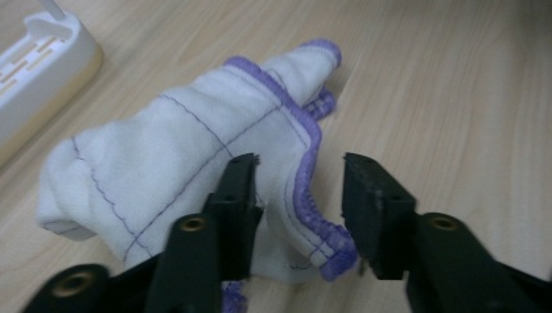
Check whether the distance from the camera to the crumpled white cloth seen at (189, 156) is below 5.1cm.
no
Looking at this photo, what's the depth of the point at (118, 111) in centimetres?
18.4cm, roughly.
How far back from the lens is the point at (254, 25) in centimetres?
Roughly 20.9cm from the viewpoint.
